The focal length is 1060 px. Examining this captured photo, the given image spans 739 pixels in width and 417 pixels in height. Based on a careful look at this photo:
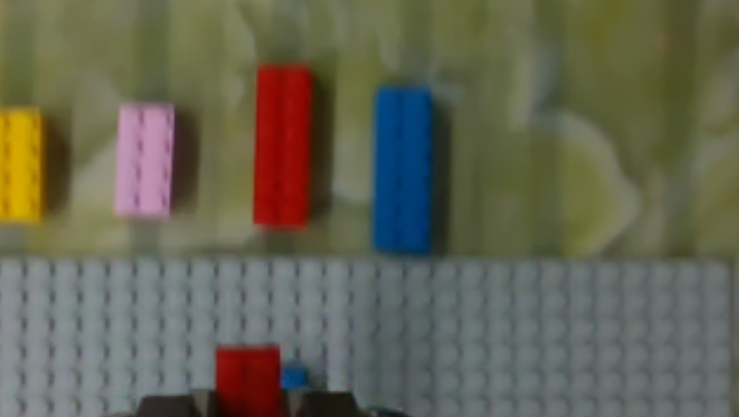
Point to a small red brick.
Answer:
[245,387]

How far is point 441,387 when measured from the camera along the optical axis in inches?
12.42

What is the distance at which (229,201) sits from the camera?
1.007 ft

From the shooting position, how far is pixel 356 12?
0.310m

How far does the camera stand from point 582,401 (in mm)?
320

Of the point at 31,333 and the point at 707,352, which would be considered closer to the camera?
the point at 31,333

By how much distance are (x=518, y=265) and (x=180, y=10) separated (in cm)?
12.3

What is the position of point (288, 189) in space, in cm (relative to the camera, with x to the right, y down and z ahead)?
(-2.3, -0.5, 29.8)

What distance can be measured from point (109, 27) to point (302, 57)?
0.187 feet

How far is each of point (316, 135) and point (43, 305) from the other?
0.092 m

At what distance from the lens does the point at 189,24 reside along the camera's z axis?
304 mm

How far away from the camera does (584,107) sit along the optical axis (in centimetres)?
31.9

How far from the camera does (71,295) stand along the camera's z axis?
0.980ft

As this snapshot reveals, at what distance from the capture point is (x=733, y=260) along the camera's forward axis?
32.6 cm

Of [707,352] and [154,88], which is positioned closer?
[154,88]

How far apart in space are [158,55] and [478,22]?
0.095 metres

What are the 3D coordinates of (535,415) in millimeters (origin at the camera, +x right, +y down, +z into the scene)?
(47, 59, 318)
